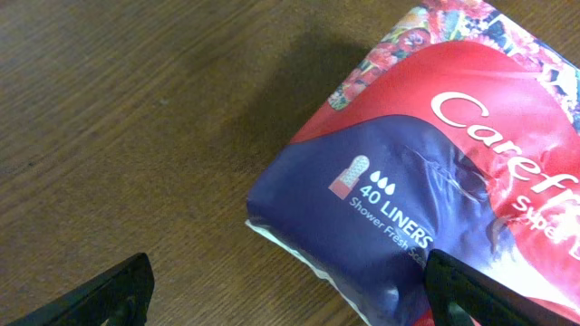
The distance from the camera to the point at <278, 256> is 0.15 m.
The point at <107, 244> has a depth from the camera of 0.15 m.
Of the two, the point at <35, 276> and the point at <525, 194>, the farther is the point at <35, 276>.
